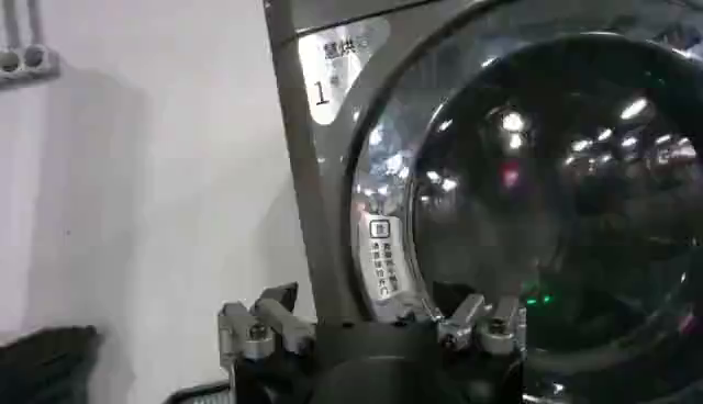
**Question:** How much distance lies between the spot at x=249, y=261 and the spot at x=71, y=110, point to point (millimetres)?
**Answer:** 869

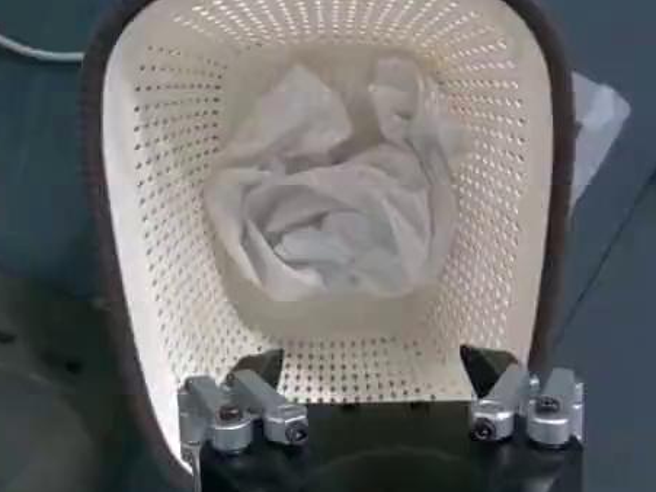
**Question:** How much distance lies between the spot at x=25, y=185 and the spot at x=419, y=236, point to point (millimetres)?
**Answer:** 281

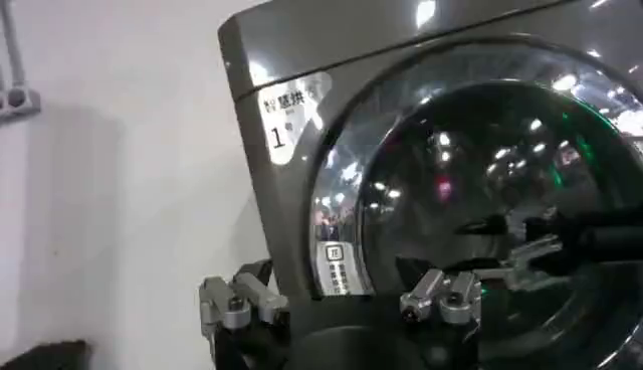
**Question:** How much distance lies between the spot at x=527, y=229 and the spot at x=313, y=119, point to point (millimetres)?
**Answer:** 314

